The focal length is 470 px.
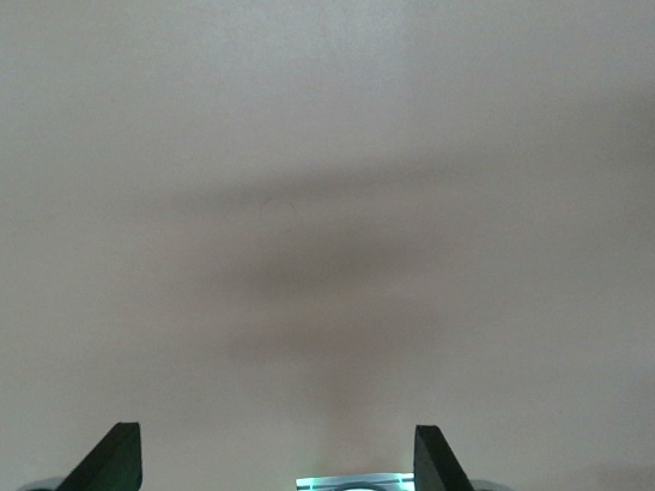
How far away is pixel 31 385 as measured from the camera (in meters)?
0.608

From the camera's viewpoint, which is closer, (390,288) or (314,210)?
(314,210)

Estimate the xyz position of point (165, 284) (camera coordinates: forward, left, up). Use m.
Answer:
(0.561, 0.199, -0.048)

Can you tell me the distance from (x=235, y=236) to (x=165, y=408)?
0.907 ft

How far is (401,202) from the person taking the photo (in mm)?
532

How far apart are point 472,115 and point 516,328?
0.894 ft

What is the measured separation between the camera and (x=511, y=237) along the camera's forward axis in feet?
1.800

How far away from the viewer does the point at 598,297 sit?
1.895 ft

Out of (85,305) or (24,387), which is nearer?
(85,305)

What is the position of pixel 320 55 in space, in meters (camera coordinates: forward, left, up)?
(0.478, 0.008, 0.193)

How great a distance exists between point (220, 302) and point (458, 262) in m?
0.292

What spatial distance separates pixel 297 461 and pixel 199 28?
573 millimetres

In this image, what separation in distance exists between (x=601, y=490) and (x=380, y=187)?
22.57 inches

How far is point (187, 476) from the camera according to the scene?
667 mm

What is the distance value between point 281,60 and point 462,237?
28.1 centimetres

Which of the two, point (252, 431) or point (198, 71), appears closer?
point (198, 71)

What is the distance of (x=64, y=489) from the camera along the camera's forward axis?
110mm

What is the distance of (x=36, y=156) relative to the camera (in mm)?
505

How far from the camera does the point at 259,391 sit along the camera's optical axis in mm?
617

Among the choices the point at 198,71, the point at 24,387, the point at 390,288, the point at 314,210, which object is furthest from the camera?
the point at 24,387

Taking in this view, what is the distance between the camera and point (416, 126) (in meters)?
0.504

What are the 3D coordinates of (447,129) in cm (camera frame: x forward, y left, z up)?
(50.6, -12.8, 12.4)

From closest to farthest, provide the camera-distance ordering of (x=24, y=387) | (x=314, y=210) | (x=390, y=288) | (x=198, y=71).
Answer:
(x=198, y=71) < (x=314, y=210) < (x=390, y=288) < (x=24, y=387)
